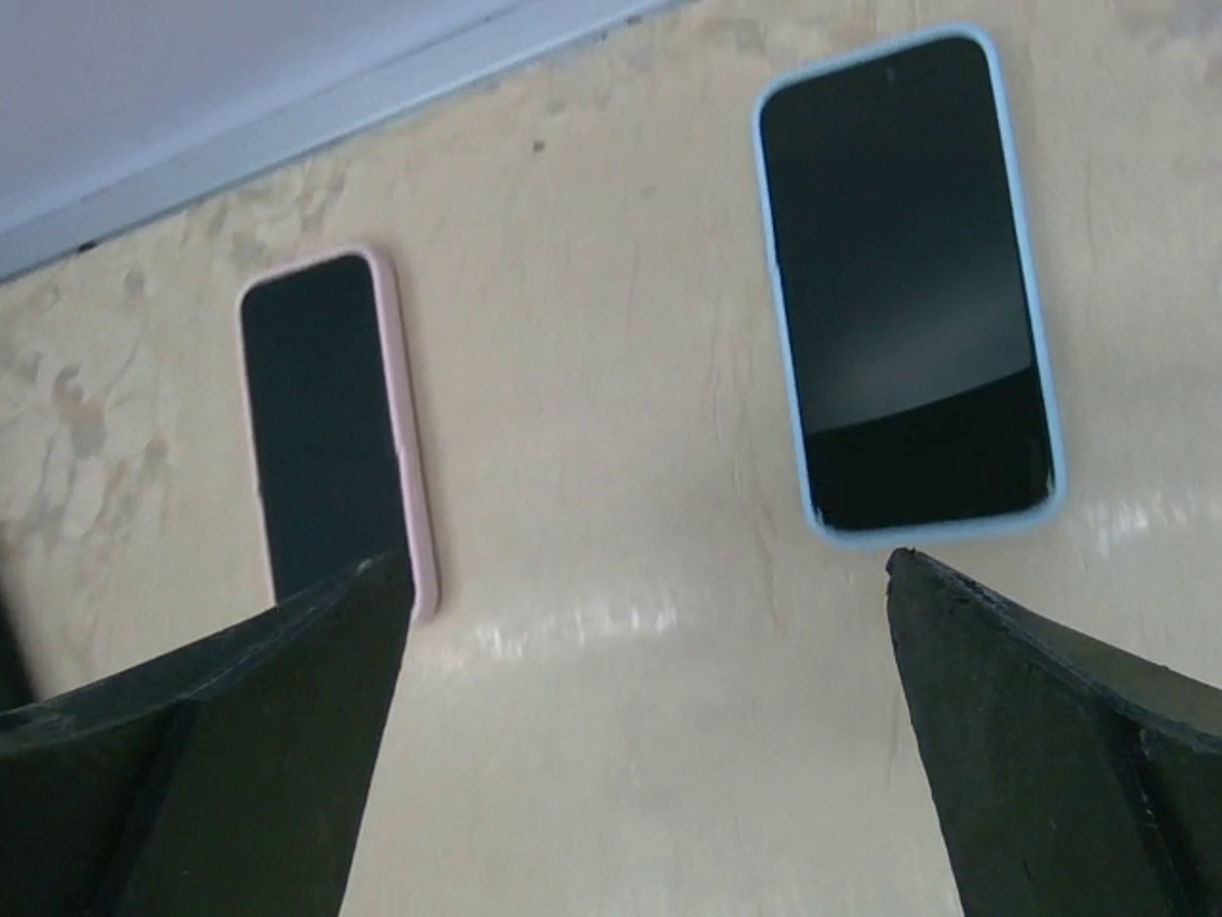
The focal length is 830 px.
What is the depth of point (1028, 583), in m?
0.25
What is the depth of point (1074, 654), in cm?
9.6
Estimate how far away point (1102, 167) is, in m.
0.24
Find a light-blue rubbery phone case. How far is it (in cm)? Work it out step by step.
Position in the image: (936, 533)
Edge pixels: (865, 49), (944, 541)
Size in pixels = √((944 - 865)² + (541 - 49)²) = 498 px
Actual size ≈ 15.3 cm
Distance from the camera = focal length · actual size / size in pixels = 830 · 15.3 / 498 = 25.5 cm
